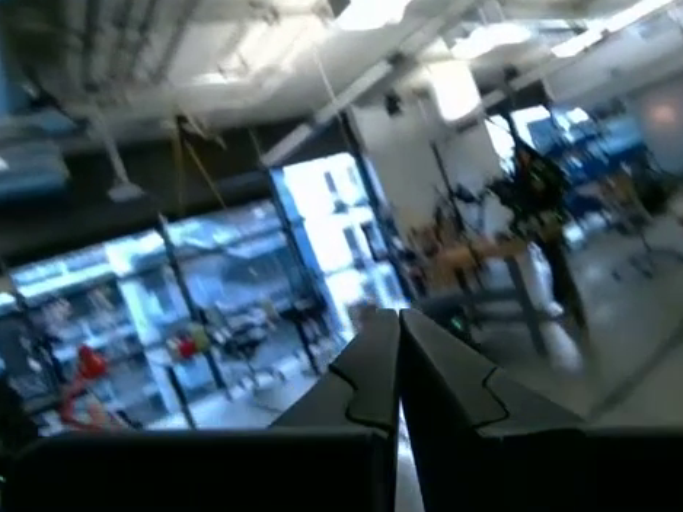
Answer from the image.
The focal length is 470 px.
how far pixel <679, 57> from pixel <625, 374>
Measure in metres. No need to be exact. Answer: 3.2
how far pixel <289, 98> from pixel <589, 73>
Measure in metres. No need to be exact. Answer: 3.0
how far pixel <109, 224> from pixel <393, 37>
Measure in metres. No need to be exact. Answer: 3.0
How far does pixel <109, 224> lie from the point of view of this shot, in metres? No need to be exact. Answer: 4.4
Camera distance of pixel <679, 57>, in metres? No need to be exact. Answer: 4.1
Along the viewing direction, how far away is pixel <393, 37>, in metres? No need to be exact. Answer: 3.9
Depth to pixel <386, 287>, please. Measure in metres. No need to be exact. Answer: 4.8
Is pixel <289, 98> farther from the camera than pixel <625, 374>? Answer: yes
